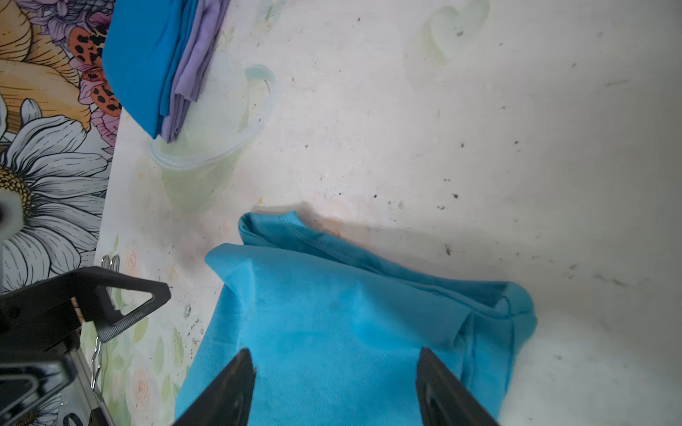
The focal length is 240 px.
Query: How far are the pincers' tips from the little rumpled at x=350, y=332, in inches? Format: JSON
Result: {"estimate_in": 1.9}
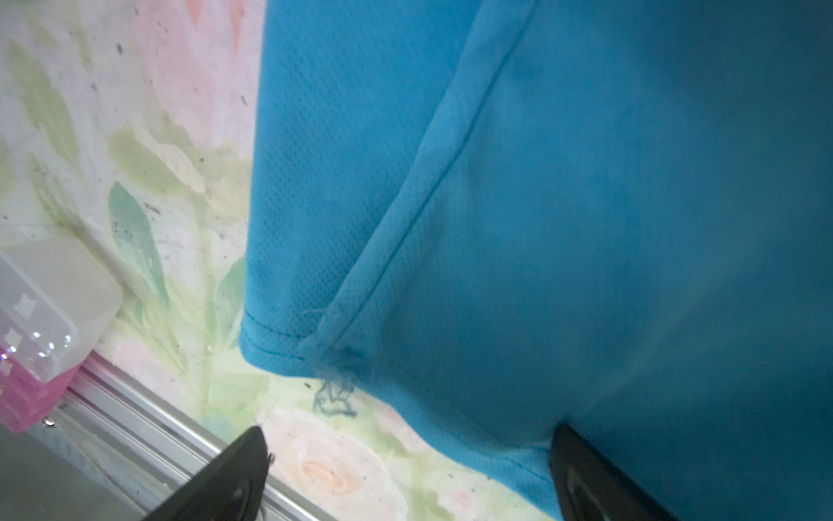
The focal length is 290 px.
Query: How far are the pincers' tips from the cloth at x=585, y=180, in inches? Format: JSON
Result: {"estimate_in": 3.4}
